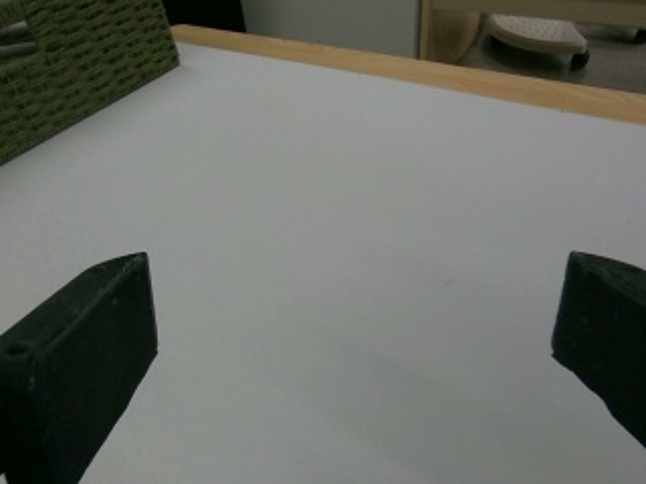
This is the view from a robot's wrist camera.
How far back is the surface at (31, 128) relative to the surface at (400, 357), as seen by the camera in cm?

18.5 centimetres

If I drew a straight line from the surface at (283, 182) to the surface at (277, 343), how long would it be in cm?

14.4 centimetres

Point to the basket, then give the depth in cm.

(39, 91), 40.7 centimetres

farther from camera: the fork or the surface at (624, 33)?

Not in the image

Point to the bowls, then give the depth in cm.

No bowls in view

